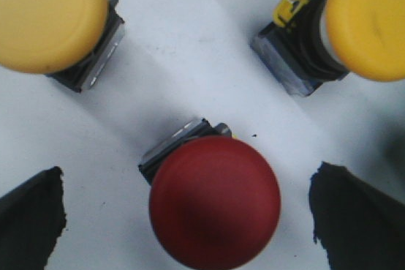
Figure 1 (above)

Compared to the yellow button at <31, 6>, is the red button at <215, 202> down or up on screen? down
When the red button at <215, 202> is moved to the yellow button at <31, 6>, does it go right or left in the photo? left
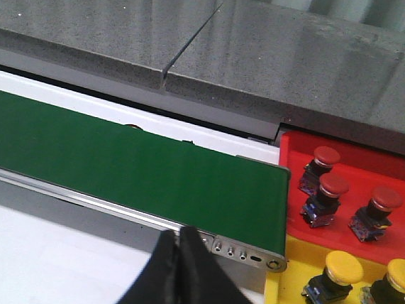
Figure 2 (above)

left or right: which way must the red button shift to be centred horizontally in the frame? left
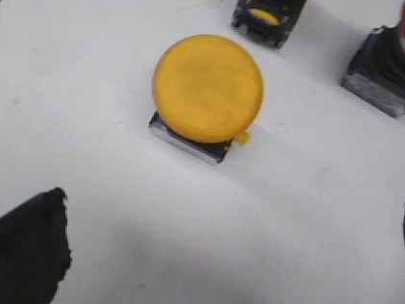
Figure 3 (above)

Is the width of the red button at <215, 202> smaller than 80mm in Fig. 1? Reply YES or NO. YES
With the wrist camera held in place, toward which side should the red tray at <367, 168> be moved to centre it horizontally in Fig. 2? left
